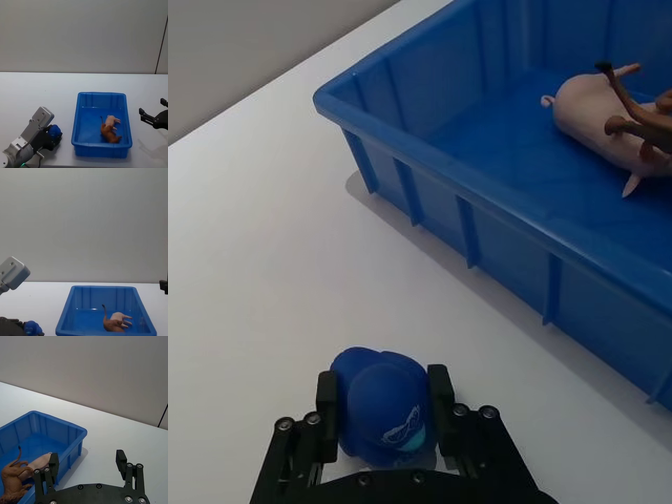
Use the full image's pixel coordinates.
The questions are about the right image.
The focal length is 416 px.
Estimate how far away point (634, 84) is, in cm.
24.6
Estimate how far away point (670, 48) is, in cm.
21.9
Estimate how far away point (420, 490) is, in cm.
11.1
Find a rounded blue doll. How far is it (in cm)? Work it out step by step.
Pixel: (383, 411)
Edge pixels: (341, 413), (430, 403)
Apparent span = √((430 - 341)² + (413 - 403)²) = 90 px
Real span ≈ 3.5 cm
Depth = focal length · real span / apparent span = 416 · 3.5 / 90 = 16.2 cm
